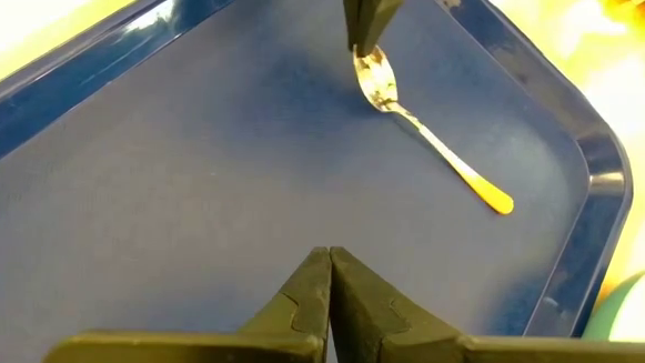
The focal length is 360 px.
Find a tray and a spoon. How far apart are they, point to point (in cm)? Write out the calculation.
Tray: pixel (140, 224), depth ≈ 19.2 cm
Spoon: pixel (374, 73), depth ≈ 24.9 cm
Gap in the image plane ≈ 17.1 cm
Depth gap = 24.9 − 19.2 = 5.7 cm
Total distance = √(gap in the image plane² + depth gap²) = √(17.1² + 5.7²) = 18.0 cm
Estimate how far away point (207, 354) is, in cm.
3.5
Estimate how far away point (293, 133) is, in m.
0.235
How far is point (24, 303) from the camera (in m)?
0.168
